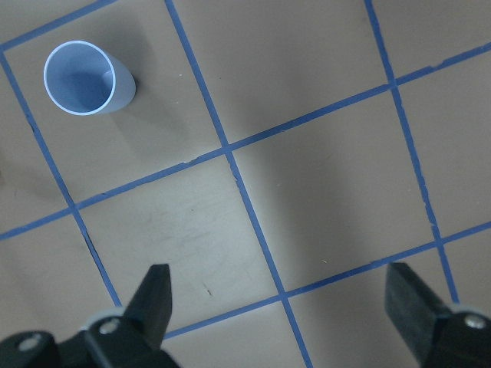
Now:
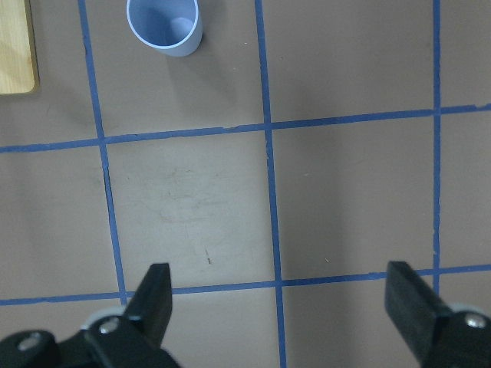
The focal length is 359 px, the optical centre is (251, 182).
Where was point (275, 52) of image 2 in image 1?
[211, 74]
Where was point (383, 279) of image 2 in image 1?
[387, 265]
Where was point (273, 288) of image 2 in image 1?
[279, 302]
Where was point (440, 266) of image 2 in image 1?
[442, 236]
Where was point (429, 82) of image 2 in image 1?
[375, 57]
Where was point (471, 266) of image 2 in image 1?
[474, 228]
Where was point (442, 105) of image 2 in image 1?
[396, 76]
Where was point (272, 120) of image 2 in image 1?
[229, 142]
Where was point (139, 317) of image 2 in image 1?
on the gripper
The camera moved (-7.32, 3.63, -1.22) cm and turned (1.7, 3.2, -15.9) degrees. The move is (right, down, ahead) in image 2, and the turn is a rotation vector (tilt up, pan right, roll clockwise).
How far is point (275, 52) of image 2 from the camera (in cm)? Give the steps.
Same point in image 1: (211, 74)
Lens distortion: small
With the camera's turn undone = (211, 74) rotated by (-1.7, -3.2, 15.9) degrees = (221, 75)
Disparity in x = 221 - 275 = -54 px
Pixels from centre = 221 - 251 = -30 px
Depth = (focal length * move right - pixels from centre * move ahead) / disparity = (359 * (-7.32) - (-30) * (-1.22)) / (-54) = (-2627.88 - 36.6) / (-54) = -2664.48 / (-54) = 49.3 cm
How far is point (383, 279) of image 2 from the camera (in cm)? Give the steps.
Same point in image 1: (387, 265)
Lens distortion: small
With the camera's turn undone = (387, 265) rotated by (-1.7, -3.2, 15.9) degrees = (337, 306)
Disparity in x = 337 - 383 = -46 px
Pixels from centre = 337 - 251 = 86 px
Depth = (focal length * move right - pixels from centre * move ahead) / disparity = (359 * (-7.32) - 86 * (-1.22)) / (-46) = (-2627.88 - (-104.92)) / (-46) = -2522.96 / (-46) = 54.8 cm
